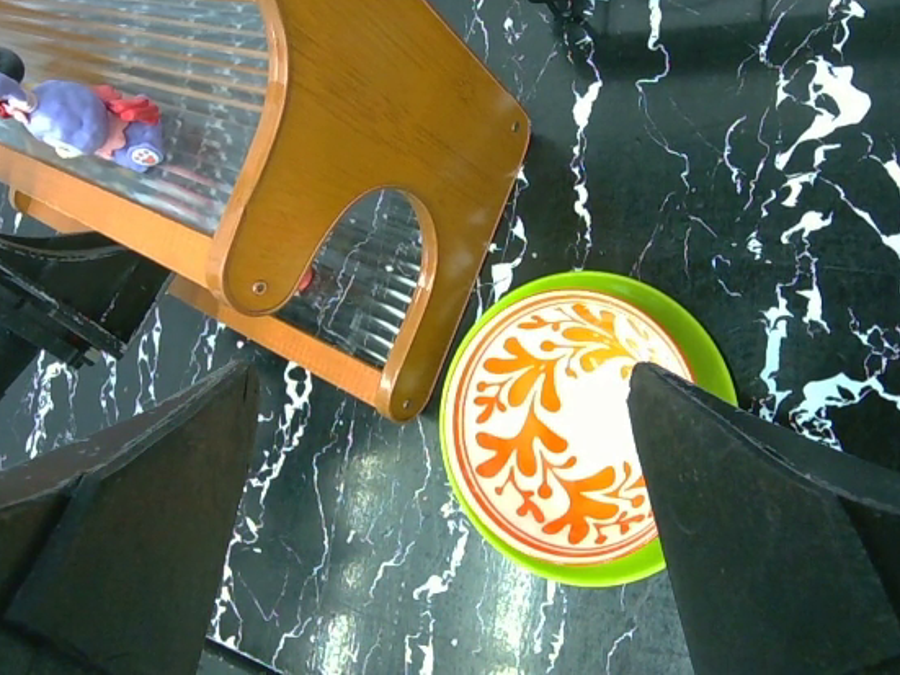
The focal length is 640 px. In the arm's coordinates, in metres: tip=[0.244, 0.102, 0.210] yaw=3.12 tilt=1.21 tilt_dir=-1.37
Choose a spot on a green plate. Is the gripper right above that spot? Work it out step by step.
Green plate: pixel (712, 373)
Where the gripper would land: (647, 423)
Error right in the image ≈ 0.037 m
Error up in the image ≈ 0.019 m
Image right, in the arm's axes = (cos(yaw), sin(yaw)) = (cos(3.12), sin(3.12)) = (-1.000, 0.022)
Image up, in the arm's axes = (-sin(yaw), cos(yaw)) = (-0.022, -1.000)
Move = error right × image right + error up × image up = 0.037 × (-1.000, 0.022) + 0.019 × (-0.022, -1.000) = (-0.037, -0.018) m
Goal = tip + move = (0.244, 0.102) + (-0.037, -0.018) = (0.207, 0.084) m
Distance to move = √((-0.037)² + (-0.018)²) = 0.041 m
Lined up (within 0.02 m)? 0.041 ≥ 0.02, so no
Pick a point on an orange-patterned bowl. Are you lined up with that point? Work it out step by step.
Orange-patterned bowl: pixel (538, 445)
Where the gripper would land: (647, 423)
Error right in the image ≈ -0.049 m
Error up in the image ≈ -0.010 m
Image right, in the arm's axes = (cos(yaw), sin(yaw)) = (cos(3.12), sin(3.12)) = (-1.000, 0.022)
Image up, in the arm's axes = (-sin(yaw), cos(yaw)) = (-0.022, -1.000)
Move = error right × image right + error up × image up = -0.049 × (-1.000, 0.022) + (-0.010) × (-0.022, -1.000) = (0.049, 0.009) m
Goal = tip + move = (0.244, 0.102) + (0.049, 0.009) = (0.293, 0.111) m
Distance to move = √(0.049² + 0.009²) = 0.050 m
Lined up (within 0.02 m)? 0.050 ≥ 0.02, so no
